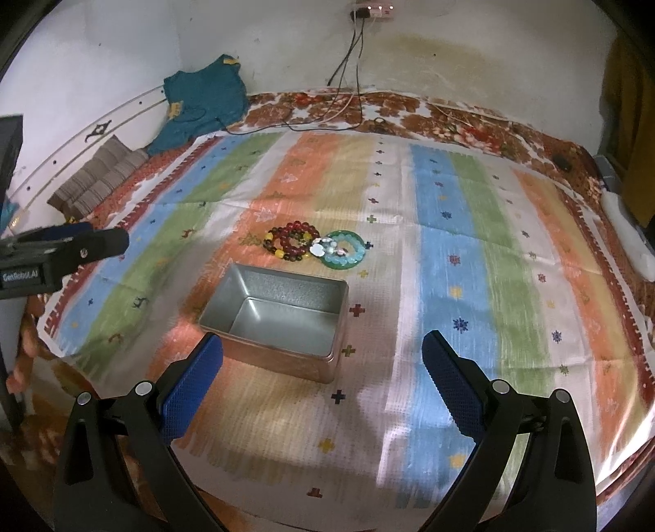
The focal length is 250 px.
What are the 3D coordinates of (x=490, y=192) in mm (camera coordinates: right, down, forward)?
(389, -178, 487)

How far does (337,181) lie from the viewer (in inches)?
19.67

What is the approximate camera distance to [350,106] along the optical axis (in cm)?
80.0

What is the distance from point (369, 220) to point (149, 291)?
381mm

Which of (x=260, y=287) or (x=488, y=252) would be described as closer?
(x=260, y=287)

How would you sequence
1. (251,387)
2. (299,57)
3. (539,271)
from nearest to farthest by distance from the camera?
(251,387)
(539,271)
(299,57)

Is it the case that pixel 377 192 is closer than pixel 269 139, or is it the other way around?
pixel 377 192

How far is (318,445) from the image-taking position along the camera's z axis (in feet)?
0.64

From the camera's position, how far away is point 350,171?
52.8 centimetres

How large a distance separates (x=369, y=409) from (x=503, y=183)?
2.075 ft

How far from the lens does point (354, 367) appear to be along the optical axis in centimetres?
25.9

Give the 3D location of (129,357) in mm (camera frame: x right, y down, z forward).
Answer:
(-263, 120, 244)

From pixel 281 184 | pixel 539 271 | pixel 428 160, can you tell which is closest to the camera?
pixel 539 271

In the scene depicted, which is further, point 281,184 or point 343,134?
point 343,134

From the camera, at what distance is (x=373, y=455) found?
186 millimetres

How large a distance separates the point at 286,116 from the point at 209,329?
832 mm

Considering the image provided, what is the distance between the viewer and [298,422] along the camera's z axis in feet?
0.70

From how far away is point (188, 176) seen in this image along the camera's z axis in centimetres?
56.6

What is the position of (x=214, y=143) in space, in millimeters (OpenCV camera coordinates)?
(-368, -408, 699)

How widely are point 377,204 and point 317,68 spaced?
818 mm

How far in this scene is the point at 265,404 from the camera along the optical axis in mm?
227

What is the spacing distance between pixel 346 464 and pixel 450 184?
0.55m
